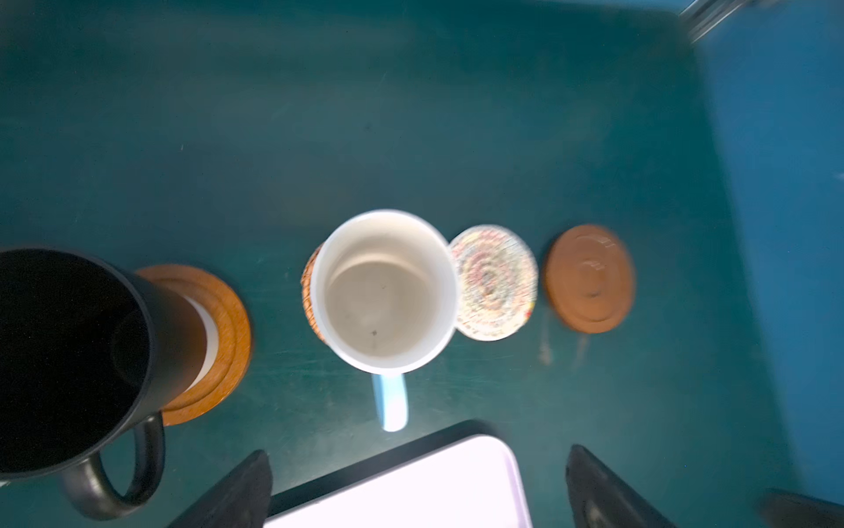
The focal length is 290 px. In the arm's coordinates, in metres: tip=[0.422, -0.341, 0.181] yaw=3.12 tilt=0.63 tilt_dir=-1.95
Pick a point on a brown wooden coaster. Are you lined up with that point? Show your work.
Brown wooden coaster: pixel (587, 273)
Spot straight below the gripper: (379, 404)
Offset right in the picture ≈ 0.234 m
Offset up in the picture ≈ 0.094 m
Picture right, in the arm's axes = (cos(yaw), sin(yaw)) = (cos(3.12), sin(3.12)) = (-1.000, 0.022)
Picture up, in the arm's axes = (-sin(yaw), cos(yaw)) = (-0.022, -1.000)
Move = offset right × picture right + offset up × picture up = 0.234 × (-1.000, 0.022) + 0.094 × (-0.022, -1.000) = (-0.236, -0.089) m
Goal = tip + move = (0.422, -0.341) + (-0.236, -0.089) = (0.186, -0.430) m
Distance to move = √((-0.236)² + (-0.089)²) = 0.252 m
Lined up (within 0.02 m)? 0.252 ≥ 0.02, so no
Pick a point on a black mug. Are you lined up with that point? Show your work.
Black mug: pixel (103, 338)
Spot straight below the gripper: (379, 404)
Offset right in the picture ≈ -0.177 m
Offset up in the picture ≈ 0.037 m
Picture right, in the arm's axes = (cos(yaw), sin(yaw)) = (cos(3.12), sin(3.12)) = (-1.000, 0.022)
Picture up, in the arm's axes = (-sin(yaw), cos(yaw)) = (-0.022, -1.000)
Move = offset right × picture right + offset up × picture up = -0.177 × (-1.000, 0.022) + 0.037 × (-0.022, -1.000) = (0.176, -0.041) m
Goal = tip + move = (0.422, -0.341) + (0.176, -0.041) = (0.598, -0.382) m
Distance to move = √(0.176² + (-0.041)²) = 0.181 m
Lined up (within 0.02 m)? 0.181 ≥ 0.02, so no
